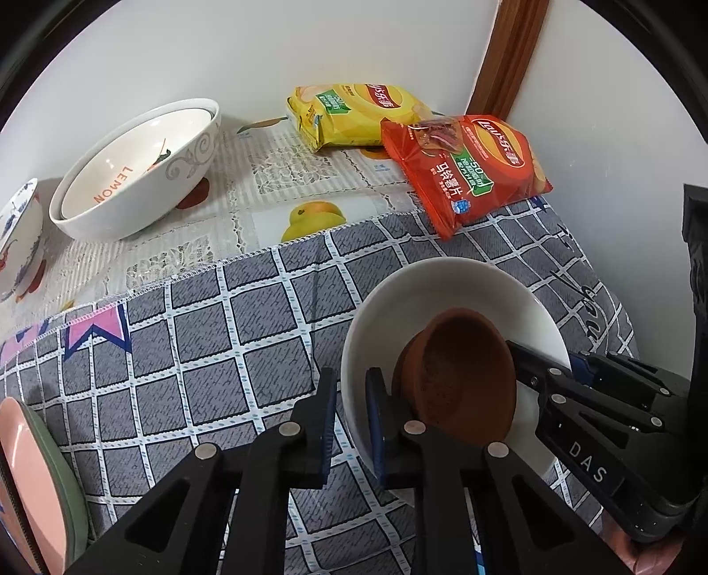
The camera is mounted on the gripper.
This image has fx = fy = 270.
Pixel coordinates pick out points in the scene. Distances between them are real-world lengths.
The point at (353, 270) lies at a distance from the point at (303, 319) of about 2 in.
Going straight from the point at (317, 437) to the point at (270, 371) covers 3 in.
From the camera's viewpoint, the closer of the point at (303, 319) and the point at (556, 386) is the point at (556, 386).
